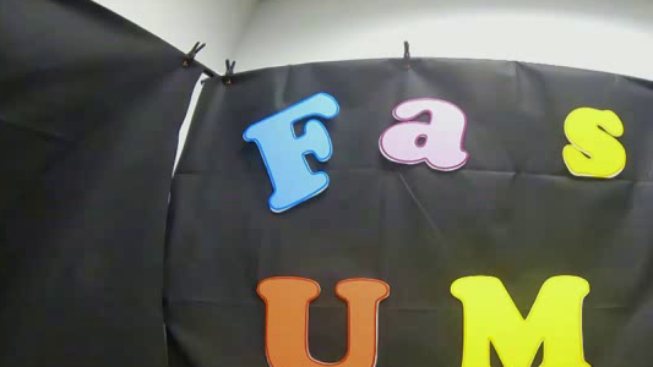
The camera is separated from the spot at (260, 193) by 39.8 inches.
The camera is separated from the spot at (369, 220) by 35.8 inches.
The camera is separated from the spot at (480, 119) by 37.1 inches.
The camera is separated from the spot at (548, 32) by 45.2 inches.
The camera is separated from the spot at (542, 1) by 48.7 inches.
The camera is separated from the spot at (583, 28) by 43.5 inches.
